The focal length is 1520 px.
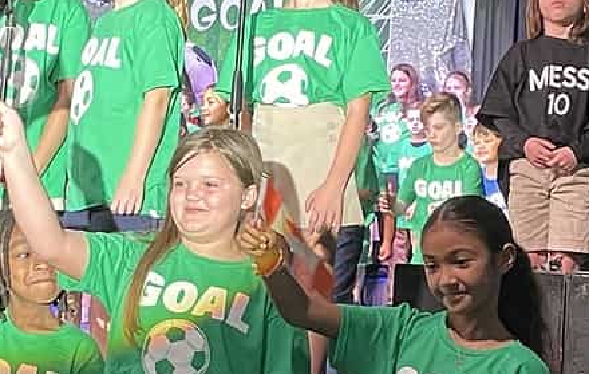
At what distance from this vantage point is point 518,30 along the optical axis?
917 cm

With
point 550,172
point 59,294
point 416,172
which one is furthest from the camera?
point 416,172

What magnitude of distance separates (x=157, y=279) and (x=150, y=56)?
0.82 m

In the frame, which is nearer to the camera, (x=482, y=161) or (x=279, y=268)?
(x=279, y=268)

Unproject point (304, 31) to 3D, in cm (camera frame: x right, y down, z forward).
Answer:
(2, -39, 387)

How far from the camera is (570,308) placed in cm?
317

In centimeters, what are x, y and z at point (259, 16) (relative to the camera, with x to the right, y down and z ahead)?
(-10, -45, 406)

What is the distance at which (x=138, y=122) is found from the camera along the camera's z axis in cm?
362

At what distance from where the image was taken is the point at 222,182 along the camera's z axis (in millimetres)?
2995

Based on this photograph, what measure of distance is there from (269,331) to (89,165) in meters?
0.96

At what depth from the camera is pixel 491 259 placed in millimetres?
2886

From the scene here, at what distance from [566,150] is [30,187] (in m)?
1.62

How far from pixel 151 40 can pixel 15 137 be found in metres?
0.84

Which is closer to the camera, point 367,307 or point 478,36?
point 367,307

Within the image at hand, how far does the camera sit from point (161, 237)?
3015 mm

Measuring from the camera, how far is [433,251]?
9.48 ft

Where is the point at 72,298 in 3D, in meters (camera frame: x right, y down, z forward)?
(-0.51, 0.25, 3.44)

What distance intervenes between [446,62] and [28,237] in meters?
6.54

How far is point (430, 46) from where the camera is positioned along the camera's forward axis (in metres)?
9.32

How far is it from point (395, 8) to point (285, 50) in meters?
5.60

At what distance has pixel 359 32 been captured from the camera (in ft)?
12.6

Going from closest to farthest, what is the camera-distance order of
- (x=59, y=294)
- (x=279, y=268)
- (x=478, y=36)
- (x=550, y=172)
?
(x=279, y=268) < (x=59, y=294) < (x=550, y=172) < (x=478, y=36)
